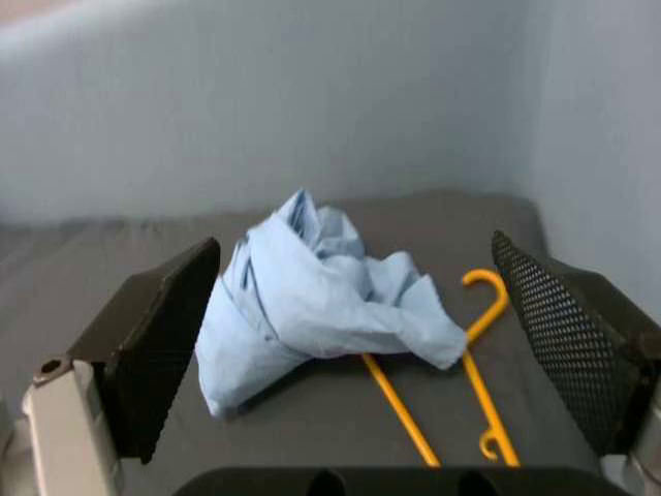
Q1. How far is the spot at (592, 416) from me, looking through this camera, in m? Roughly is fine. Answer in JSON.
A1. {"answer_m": 0.08}

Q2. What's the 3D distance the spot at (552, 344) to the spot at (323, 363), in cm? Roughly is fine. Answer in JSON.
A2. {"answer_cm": 38}

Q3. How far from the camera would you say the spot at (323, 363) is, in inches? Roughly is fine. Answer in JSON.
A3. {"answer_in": 18}

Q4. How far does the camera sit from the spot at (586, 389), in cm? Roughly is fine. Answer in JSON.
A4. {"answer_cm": 8}

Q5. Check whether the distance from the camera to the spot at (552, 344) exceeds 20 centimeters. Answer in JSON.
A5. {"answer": false}

